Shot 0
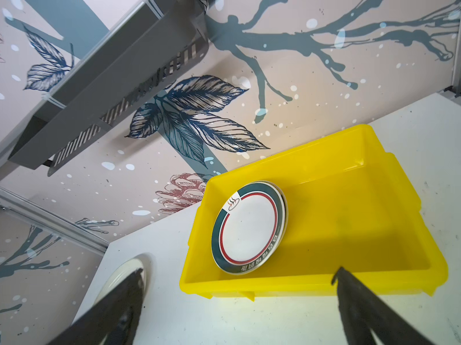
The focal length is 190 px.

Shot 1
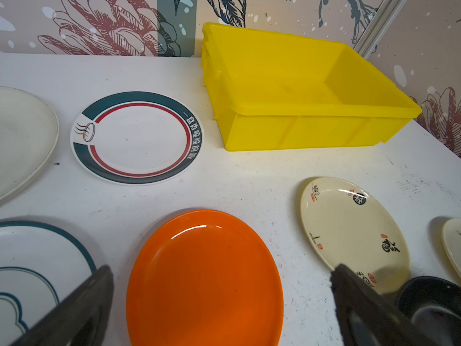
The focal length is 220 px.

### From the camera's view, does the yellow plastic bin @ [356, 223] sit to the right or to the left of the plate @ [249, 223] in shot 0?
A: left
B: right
B

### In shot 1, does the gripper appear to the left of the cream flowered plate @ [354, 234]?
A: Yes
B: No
A

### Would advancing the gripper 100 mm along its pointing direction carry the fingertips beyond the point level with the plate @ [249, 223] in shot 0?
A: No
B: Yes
A

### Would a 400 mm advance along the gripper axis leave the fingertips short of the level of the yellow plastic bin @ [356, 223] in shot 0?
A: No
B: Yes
A

